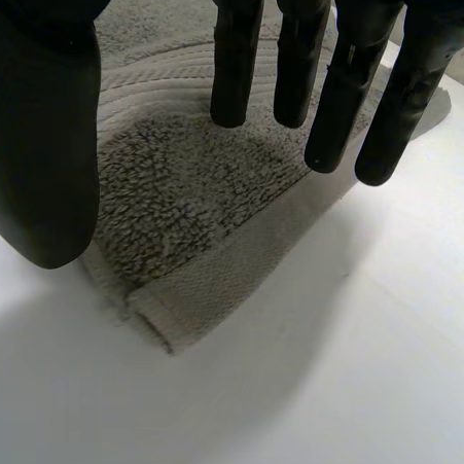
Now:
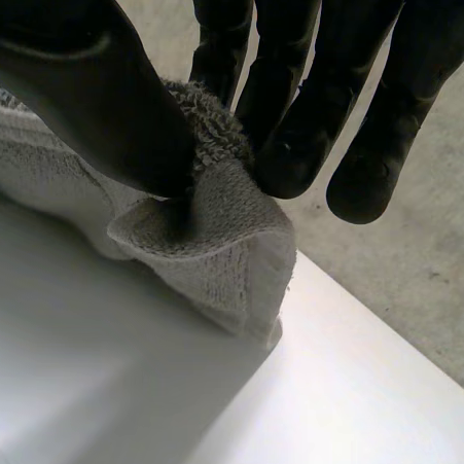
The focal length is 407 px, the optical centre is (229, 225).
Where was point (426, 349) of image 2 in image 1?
out of view
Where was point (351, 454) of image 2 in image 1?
out of view
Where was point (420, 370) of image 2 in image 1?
out of view
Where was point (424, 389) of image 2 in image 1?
out of view
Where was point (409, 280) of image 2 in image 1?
out of view
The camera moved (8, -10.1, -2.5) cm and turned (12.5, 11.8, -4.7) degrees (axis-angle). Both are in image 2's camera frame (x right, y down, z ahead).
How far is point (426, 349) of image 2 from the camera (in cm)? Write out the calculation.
Same point in image 1: out of view, so can't triangulate
Depth by eye: about 62.4 cm
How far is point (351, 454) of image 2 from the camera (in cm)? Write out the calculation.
Same point in image 1: out of view, so can't triangulate
Depth by eye: about 34.3 cm
